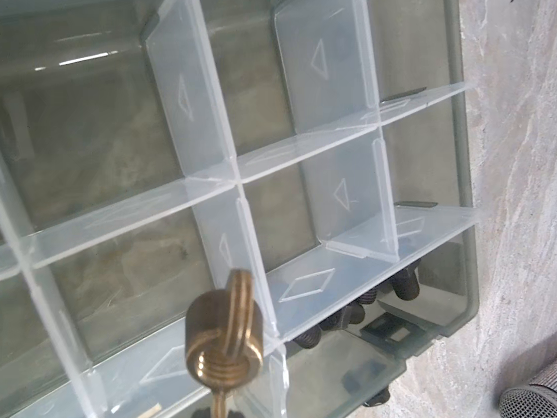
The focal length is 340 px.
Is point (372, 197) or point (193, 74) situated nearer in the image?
point (193, 74)

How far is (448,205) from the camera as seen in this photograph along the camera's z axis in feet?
0.749

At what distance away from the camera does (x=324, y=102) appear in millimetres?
179

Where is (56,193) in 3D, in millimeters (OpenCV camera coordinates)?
(-96, -7, 131)

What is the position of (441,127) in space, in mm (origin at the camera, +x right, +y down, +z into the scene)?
(91, -43, 220)

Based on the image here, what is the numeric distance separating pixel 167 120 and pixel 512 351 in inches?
16.03

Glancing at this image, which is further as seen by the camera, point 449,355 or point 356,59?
point 449,355

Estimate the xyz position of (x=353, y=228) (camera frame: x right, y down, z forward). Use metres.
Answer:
(0.038, 0.010, 0.190)

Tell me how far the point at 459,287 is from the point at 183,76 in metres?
0.211

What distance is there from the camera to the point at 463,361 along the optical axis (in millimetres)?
338

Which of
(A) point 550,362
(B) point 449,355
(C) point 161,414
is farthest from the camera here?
(A) point 550,362

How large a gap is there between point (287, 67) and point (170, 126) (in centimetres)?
7.3

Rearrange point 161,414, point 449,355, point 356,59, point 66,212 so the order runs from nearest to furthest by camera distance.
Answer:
point 161,414 → point 66,212 → point 356,59 → point 449,355

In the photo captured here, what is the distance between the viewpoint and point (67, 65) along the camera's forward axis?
13.1cm

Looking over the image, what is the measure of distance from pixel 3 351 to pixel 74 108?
10.3 cm

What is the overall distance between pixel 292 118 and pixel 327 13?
5.3 centimetres

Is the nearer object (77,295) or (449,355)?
(77,295)

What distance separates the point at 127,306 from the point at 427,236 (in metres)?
0.160

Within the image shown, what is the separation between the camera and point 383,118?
16.7 centimetres

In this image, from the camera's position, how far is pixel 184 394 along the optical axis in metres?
0.116

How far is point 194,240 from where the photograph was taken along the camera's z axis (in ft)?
0.560

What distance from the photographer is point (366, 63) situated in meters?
0.155

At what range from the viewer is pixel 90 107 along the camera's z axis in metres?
0.137
